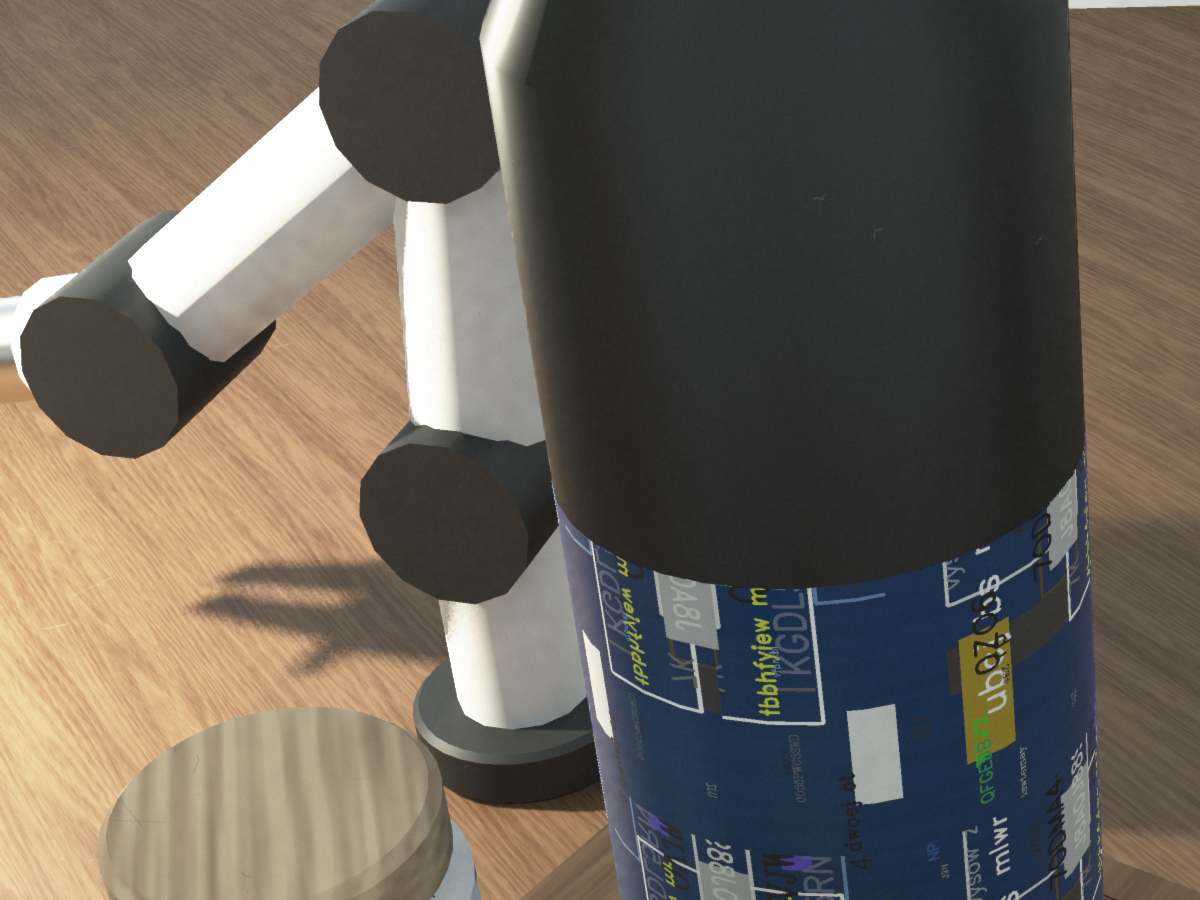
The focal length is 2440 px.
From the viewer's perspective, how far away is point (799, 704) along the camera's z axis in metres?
0.378

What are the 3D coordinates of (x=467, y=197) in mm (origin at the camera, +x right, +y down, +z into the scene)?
(-66, -126, 1216)

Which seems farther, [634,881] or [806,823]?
[634,881]

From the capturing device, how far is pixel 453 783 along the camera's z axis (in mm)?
1391

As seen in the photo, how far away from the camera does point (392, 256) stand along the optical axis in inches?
80.94

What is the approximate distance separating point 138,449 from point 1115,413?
0.690 m

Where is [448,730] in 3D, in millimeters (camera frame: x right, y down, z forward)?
(-87, 160, 1394)

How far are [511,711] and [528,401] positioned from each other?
0.195m

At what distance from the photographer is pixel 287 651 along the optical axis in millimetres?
1552

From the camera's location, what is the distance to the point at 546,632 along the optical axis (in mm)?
1363

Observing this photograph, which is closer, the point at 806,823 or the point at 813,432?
the point at 813,432

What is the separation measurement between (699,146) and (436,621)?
48.85 inches

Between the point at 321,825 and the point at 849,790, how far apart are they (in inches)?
3.35

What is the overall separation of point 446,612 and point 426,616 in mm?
199

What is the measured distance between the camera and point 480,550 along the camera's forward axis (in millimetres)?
1304

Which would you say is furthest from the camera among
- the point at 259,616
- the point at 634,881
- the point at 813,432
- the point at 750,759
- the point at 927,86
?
the point at 259,616

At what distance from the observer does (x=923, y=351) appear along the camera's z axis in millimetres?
350

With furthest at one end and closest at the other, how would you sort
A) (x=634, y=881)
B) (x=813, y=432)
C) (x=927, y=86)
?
1. (x=634, y=881)
2. (x=813, y=432)
3. (x=927, y=86)

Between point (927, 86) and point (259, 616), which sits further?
point (259, 616)

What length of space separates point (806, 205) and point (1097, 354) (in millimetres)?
1450

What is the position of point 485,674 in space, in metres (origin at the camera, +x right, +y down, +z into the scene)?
(-0.064, 0.126, 1.373)

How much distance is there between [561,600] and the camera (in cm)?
136.5

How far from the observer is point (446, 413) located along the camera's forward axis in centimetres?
128.7
